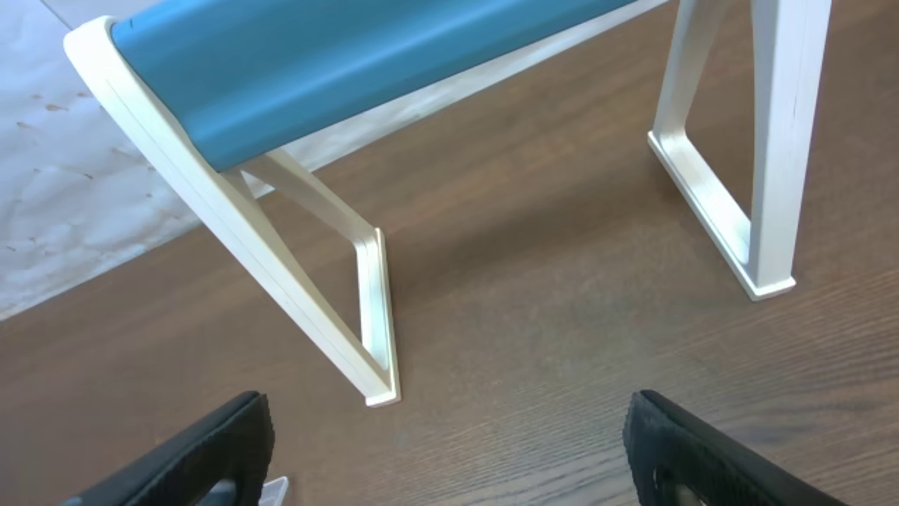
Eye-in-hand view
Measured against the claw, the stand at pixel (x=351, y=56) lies left.
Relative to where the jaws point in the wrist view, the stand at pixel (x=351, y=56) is 58 mm up.
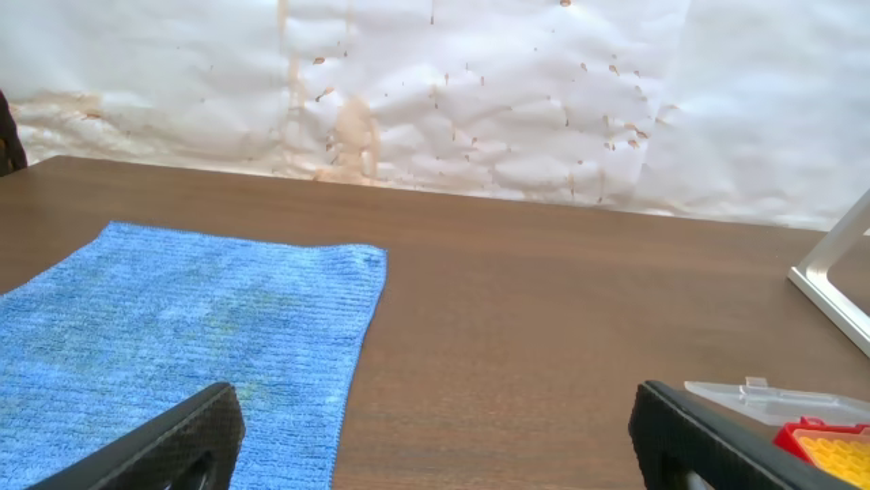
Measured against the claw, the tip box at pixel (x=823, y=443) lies right.
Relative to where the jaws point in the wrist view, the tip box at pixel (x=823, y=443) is 122 mm down.
